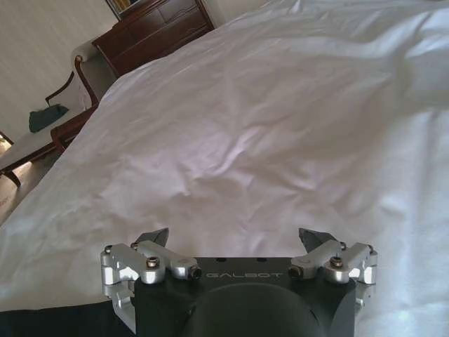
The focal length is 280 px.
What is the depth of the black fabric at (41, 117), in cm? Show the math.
Actual size ≈ 46.7 cm
Edges: (28, 125), (62, 106)
Size in the image = √((62 − 28)² + (125 − 106)²) = 39 px
Depth = focal length × actual size / size in the image = 280 × 46.7 / 39 = 335.3 cm
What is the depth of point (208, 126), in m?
0.551
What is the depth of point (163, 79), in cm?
101.7
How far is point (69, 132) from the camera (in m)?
1.671
